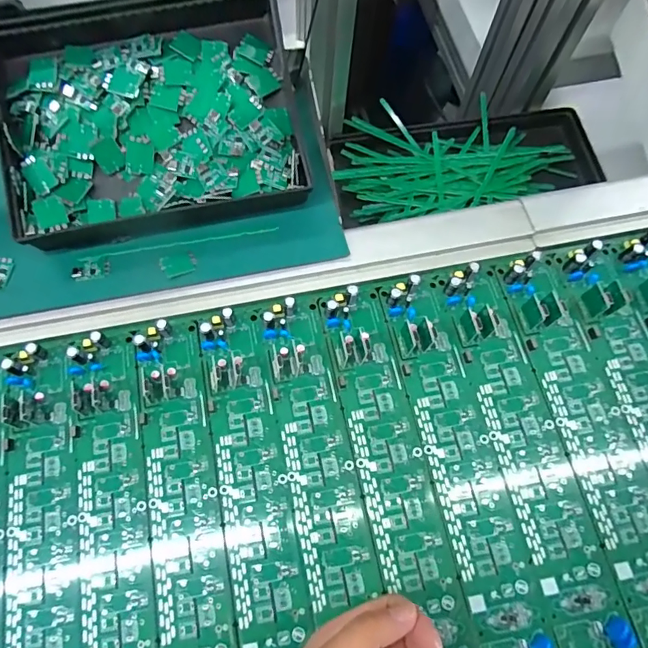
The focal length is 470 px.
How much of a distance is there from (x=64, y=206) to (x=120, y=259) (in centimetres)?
5.7

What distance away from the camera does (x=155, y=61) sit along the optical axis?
1.274ft

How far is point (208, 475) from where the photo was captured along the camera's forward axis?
0.32 metres

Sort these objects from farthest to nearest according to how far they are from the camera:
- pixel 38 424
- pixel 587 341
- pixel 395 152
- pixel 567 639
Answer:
pixel 395 152, pixel 587 341, pixel 38 424, pixel 567 639

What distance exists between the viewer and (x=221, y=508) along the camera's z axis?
12.20 inches

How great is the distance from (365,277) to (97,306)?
0.21m

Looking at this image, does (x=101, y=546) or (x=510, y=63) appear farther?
(x=510, y=63)

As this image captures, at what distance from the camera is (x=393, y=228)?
0.39m

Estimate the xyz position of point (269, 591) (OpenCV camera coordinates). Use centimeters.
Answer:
(-3.5, 17.3, 29.2)

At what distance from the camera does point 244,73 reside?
40.1 cm

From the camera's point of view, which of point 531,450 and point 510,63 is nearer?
point 531,450

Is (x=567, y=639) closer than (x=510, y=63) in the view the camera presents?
Yes

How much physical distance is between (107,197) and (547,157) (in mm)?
464

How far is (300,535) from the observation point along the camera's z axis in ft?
1.00

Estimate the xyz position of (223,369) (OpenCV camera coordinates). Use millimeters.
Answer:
(-75, 34, 345)

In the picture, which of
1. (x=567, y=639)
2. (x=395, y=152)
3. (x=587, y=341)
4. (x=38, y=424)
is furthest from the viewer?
(x=395, y=152)

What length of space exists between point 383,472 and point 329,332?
110mm

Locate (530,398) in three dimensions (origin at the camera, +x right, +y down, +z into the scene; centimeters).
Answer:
(14.9, 5.5, 35.2)

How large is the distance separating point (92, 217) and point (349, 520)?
0.991ft

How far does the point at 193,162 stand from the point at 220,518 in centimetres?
27.2

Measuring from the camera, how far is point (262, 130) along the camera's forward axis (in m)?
0.39

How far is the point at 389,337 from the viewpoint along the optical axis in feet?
1.20

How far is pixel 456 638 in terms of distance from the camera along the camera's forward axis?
286 millimetres
